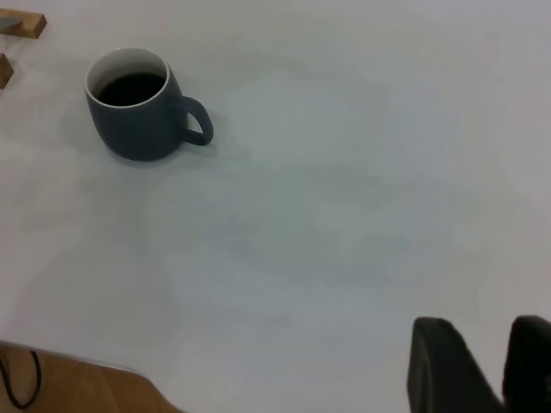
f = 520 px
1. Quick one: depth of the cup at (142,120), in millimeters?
524 mm
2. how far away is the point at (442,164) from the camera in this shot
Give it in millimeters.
574 mm
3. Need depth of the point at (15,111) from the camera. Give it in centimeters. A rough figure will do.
60 cm
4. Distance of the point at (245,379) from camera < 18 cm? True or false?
false
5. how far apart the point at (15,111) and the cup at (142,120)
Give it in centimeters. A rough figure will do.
18 cm
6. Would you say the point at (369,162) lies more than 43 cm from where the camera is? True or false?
true
